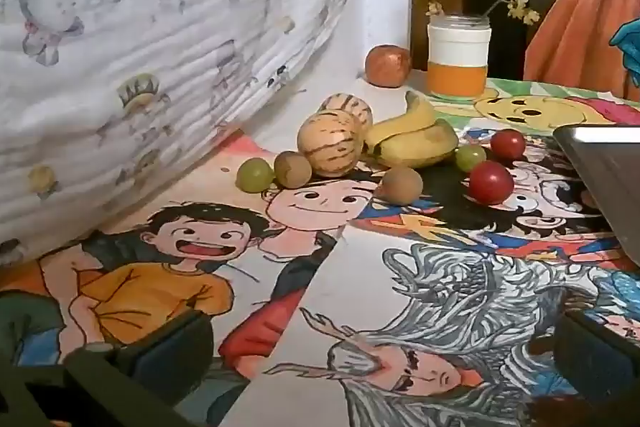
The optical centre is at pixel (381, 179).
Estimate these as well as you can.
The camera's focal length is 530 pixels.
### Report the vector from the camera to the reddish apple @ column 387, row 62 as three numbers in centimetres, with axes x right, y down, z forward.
(0.6, -16.7, 71.3)

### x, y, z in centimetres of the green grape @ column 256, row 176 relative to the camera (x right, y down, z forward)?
(-9.1, -0.7, 37.6)

